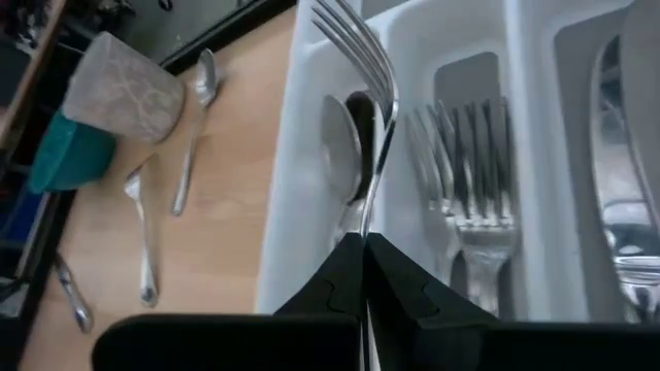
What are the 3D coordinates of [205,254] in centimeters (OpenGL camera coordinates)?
(-10.9, -5.8, -29.0)

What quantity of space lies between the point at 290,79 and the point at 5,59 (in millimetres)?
3050

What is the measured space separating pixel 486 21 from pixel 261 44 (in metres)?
0.237

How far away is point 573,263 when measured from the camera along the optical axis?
0.121 meters

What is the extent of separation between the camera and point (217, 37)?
37.0 centimetres

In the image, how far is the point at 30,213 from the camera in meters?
2.206

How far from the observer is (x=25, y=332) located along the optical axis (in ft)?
1.609

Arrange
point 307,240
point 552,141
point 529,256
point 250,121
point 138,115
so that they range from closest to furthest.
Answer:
point 529,256 < point 552,141 < point 307,240 < point 250,121 < point 138,115

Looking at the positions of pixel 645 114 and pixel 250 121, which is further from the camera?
pixel 250 121

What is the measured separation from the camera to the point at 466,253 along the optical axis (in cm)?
14.4

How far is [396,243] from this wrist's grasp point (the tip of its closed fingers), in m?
0.047

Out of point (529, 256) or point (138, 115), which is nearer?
point (529, 256)

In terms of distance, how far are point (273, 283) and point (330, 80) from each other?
12.5 cm

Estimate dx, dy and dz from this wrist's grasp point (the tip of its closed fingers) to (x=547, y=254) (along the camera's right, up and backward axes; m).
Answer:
(0.065, -0.005, -0.006)

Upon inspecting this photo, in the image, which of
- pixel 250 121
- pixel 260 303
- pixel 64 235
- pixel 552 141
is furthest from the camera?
pixel 64 235

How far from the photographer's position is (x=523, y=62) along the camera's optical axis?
0.436ft

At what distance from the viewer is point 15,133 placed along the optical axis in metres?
2.343

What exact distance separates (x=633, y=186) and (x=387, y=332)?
0.359ft

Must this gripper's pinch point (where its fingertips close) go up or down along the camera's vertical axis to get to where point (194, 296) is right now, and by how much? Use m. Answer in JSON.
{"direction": "down", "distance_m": 0.074}

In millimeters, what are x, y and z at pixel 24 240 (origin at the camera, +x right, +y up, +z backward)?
(-2017, -348, -2170)

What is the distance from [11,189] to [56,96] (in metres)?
0.892

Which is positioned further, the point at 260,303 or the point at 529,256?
the point at 260,303

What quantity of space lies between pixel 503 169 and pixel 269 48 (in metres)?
0.258

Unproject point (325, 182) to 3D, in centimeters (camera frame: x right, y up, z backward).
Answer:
(-0.4, 0.3, -19.6)

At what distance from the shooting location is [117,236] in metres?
0.412

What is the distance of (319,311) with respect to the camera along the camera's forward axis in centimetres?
5.8

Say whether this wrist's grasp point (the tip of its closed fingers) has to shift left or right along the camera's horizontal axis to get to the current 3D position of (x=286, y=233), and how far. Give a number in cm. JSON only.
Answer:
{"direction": "left", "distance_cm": 3.5}
